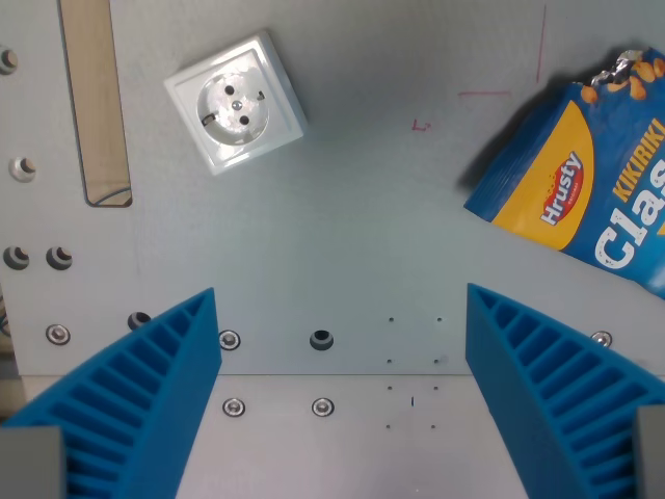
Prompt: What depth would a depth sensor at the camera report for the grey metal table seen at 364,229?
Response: 45.5 centimetres

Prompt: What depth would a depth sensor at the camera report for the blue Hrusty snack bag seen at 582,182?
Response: 40.3 centimetres

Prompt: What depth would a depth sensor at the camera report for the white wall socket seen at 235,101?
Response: 38.0 centimetres

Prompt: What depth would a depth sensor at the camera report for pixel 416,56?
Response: 40.6 centimetres

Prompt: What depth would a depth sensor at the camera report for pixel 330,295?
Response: 47.7 centimetres

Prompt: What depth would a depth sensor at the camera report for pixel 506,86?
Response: 41.5 centimetres

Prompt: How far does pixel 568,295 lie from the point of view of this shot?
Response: 48.1 centimetres

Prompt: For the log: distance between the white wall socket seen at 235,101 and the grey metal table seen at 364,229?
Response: 13.2 centimetres

